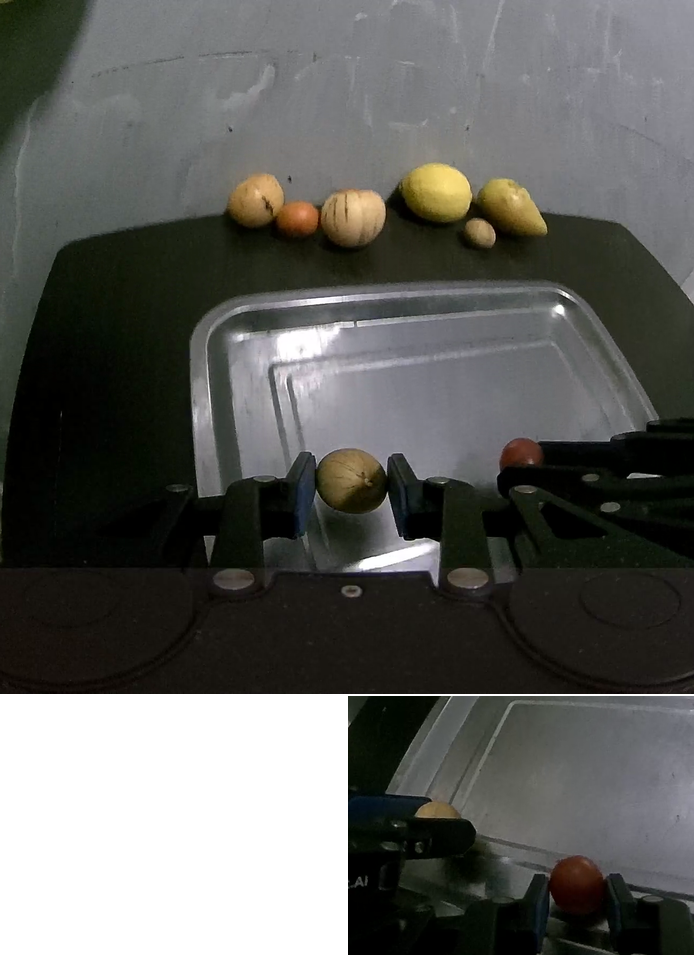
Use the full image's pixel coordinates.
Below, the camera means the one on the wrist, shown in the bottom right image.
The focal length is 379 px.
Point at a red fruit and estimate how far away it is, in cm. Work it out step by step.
Position in the image: (577, 885)
Endpoints: (577, 855), (577, 915)
Apparent size = 915 - 855 = 60 px
Real size ~ 2.2 cm
Depth = focal length * real size / apparent size = 379 * 2.2 / 60 = 13.9 cm
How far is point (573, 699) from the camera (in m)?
0.235
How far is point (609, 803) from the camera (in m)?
0.195
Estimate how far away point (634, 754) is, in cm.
20.5
